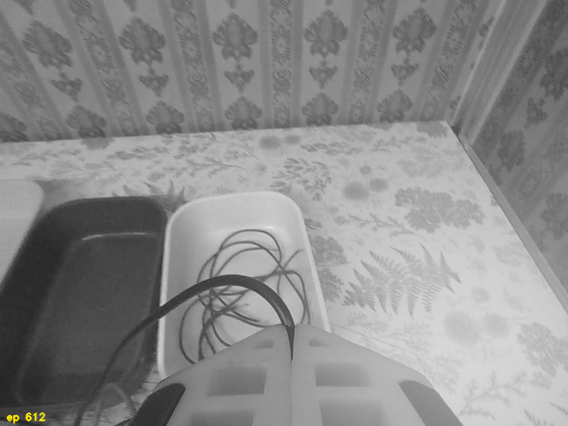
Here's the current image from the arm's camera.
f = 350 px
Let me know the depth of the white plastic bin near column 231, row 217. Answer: 47.0 centimeters
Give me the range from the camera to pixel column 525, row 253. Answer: 46.3 centimeters
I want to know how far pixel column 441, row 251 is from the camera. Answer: 46.7 centimeters
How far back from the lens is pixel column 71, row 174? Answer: 56.4 centimeters
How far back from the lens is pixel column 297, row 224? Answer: 42.6 centimeters
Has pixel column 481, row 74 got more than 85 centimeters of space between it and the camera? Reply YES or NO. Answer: NO
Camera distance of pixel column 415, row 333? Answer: 39.5 centimeters
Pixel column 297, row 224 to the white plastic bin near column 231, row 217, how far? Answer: 9.9 centimeters
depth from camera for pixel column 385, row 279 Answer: 44.0 centimeters
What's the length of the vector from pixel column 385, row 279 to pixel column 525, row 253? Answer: 20.1 centimeters
